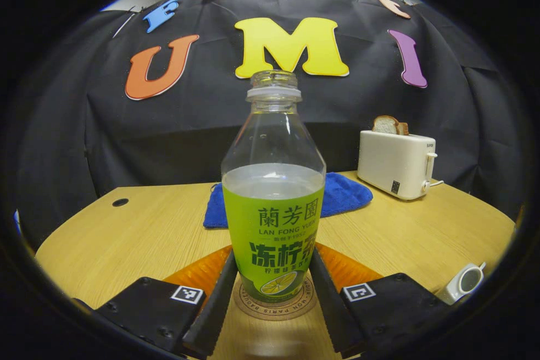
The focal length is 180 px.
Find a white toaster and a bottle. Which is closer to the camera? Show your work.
White toaster: pixel (396, 156), depth: about 29.8 cm
Bottle: pixel (274, 167), depth: about 8.5 cm
Comparison: 8.5 < 29.8
Closer to the camera: bottle
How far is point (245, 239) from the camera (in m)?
0.09
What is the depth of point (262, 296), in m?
0.11
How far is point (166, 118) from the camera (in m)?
0.43
